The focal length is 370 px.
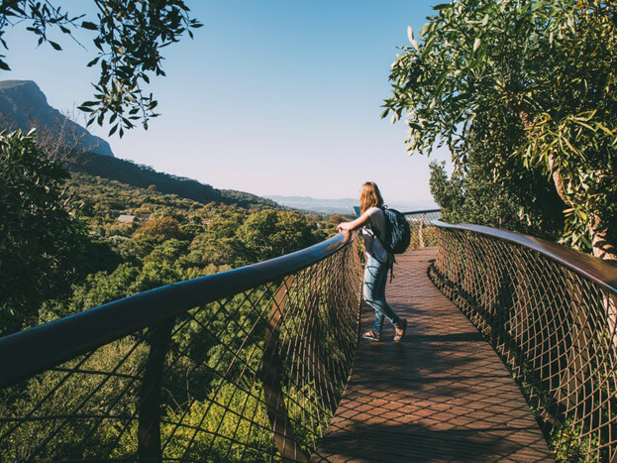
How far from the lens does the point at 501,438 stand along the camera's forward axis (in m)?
2.13

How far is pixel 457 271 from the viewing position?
5.66 metres

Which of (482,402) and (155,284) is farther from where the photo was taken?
(155,284)

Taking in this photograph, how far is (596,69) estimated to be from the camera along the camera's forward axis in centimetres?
458

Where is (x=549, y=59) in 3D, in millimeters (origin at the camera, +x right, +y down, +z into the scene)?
(3505, -2497, 5498)

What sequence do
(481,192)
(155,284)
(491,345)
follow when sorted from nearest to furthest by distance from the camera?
(491,345) → (481,192) → (155,284)

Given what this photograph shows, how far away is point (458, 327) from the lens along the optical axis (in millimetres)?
4061

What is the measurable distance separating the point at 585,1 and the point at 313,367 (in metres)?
5.61

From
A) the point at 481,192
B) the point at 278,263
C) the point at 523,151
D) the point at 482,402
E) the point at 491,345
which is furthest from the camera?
the point at 481,192

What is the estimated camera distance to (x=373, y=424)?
2269mm

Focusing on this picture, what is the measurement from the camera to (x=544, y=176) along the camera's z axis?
6.77 metres

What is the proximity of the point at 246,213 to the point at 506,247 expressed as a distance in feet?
230

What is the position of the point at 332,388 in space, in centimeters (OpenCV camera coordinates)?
(17, 112, 264)

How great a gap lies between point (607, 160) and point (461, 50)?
2.25 meters

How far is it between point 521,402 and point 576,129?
11.8 feet

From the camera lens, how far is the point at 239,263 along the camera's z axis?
36.5m

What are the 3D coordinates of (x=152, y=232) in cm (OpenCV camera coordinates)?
(-1933, 14, 4491)

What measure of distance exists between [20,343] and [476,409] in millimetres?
2591

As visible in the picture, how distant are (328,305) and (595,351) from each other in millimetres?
1778

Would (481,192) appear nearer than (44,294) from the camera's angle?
No

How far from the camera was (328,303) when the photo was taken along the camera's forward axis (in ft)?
10.4

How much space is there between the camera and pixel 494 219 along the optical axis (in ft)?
37.2

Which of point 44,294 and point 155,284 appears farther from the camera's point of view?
point 155,284
